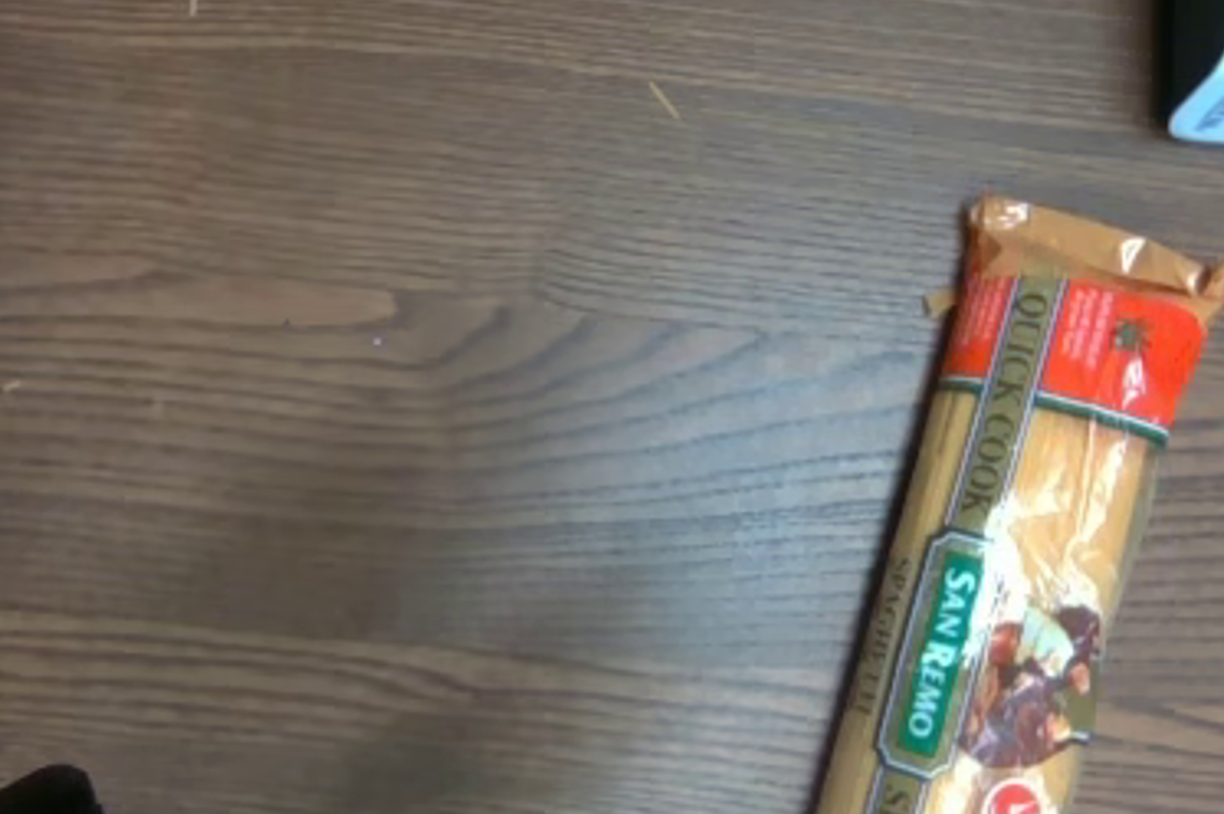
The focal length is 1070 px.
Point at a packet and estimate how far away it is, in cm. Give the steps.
Pixel: (1091, 303)
Edges: (871, 615), (1096, 674)
Size in the image = sqrt((1096 - 871)^2 + (674 - 615)^2) = 233 px
Physical size: about 7.5 cm
Depth = focal length * physical size / size in the image = 1070 * 7.5 / 233 = 34.4 cm
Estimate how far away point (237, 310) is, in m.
0.38
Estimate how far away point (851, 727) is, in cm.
36.4
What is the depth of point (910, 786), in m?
0.35
